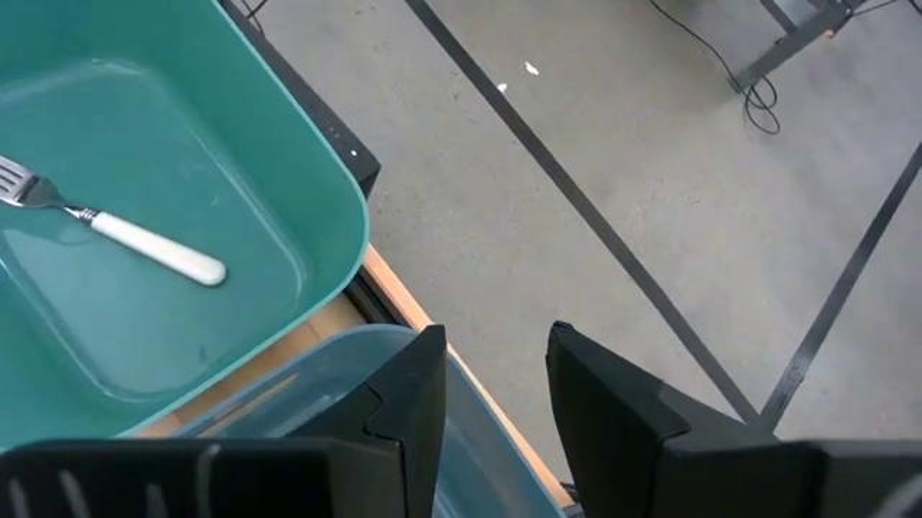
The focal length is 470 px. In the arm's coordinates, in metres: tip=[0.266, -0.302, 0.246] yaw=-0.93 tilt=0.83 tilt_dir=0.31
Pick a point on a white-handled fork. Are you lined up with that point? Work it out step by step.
White-handled fork: pixel (26, 189)
Spot straight below the gripper: (350, 423)
Offset right in the picture ≈ -0.219 m
Offset up in the picture ≈ 0.132 m
Picture right, in the arm's axes = (cos(yaw), sin(yaw)) = (cos(-0.93), sin(-0.93)) = (0.598, -0.802)
Picture up, in the arm's axes = (-sin(yaw), cos(yaw)) = (0.802, 0.598)
Move = offset right * picture right + offset up * picture up = -0.219 * (0.598, -0.802) + 0.132 * (0.802, 0.598) = (-0.025, 0.255) m
Goal = tip + move = (0.266, -0.302) + (-0.025, 0.255) = (0.241, -0.047) m
Length of the move = sqrt((-0.025)^2 + 0.255^2) = 0.256 m
Lined up (within 0.02 m)? 0.256 >= 0.02, so no
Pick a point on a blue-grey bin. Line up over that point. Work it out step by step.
Blue-grey bin: pixel (491, 487)
Spot straight below the gripper: (350, 423)
Offset right in the picture ≈ 0.077 m
Offset up in the picture ≈ -0.037 m
Picture right, in the arm's axes = (cos(yaw), sin(yaw)) = (cos(-0.93), sin(-0.93)) = (0.598, -0.802)
Picture up, in the arm's axes = (-sin(yaw), cos(yaw)) = (0.802, 0.598)
Move = offset right * picture right + offset up * picture up = 0.077 * (0.598, -0.802) + (-0.037) * (0.802, 0.598) = (0.016, -0.084) m
Goal = tip + move = (0.266, -0.302) + (0.016, -0.084) = (0.282, -0.386) m
Length of the move = sqrt(0.016^2 + (-0.084)^2) = 0.086 m
Lined up to begin with (within 0.02 m)? 0.086 >= 0.02, so no
